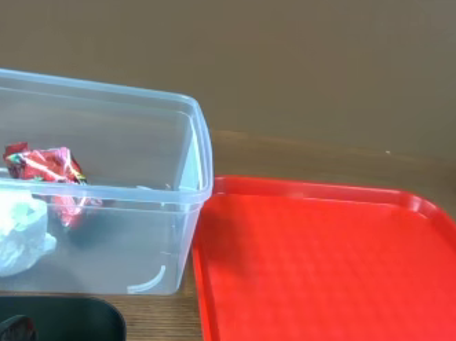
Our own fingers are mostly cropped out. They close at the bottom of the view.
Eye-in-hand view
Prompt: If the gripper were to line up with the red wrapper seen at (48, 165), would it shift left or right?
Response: The red wrapper seen at (48, 165)? left.

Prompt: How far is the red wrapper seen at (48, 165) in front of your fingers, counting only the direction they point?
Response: Close to 28.5 cm.

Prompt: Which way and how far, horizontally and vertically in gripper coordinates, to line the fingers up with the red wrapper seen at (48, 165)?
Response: It's 18.5 cm to the left and 8.7 cm down.

